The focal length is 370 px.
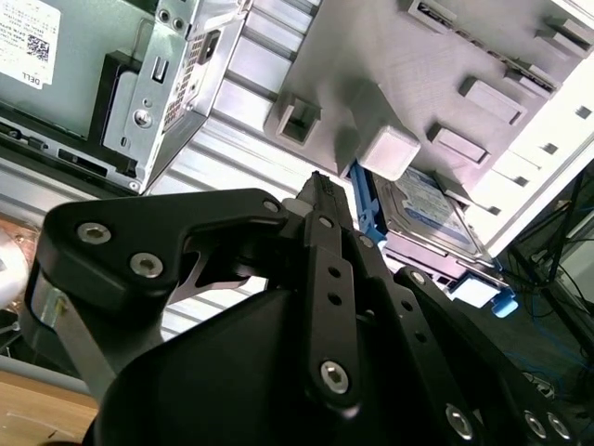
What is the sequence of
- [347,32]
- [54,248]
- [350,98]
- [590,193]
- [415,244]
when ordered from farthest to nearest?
1. [590,193]
2. [350,98]
3. [347,32]
4. [415,244]
5. [54,248]

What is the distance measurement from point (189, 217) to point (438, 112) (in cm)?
30.9

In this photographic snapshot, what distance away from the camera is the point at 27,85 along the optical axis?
0.19m

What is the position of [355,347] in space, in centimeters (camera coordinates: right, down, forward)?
(1.2, 2.5, 7.2)

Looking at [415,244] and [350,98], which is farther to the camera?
[350,98]

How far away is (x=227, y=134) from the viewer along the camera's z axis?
0.36m

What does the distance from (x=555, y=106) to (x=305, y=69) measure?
23.4 cm

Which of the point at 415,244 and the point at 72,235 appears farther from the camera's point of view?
the point at 415,244

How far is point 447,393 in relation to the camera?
0.07 m

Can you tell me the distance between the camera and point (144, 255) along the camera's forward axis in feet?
0.24

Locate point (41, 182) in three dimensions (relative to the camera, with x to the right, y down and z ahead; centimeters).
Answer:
(-14.3, -2.1, 20.4)

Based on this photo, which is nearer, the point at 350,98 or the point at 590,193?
the point at 350,98

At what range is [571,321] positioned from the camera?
42.01 inches

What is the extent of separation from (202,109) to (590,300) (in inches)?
64.27

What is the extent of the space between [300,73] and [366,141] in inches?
5.37

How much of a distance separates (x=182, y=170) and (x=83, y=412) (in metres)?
0.78

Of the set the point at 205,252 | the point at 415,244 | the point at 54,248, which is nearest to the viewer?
the point at 54,248

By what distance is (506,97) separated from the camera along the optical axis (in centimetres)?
31.6

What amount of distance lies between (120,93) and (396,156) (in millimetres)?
152

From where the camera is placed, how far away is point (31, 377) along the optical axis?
84.3 cm

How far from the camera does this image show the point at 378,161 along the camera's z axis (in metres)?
0.22

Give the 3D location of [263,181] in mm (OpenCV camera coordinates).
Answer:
(-35, -42, 391)

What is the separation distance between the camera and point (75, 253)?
6.8 cm
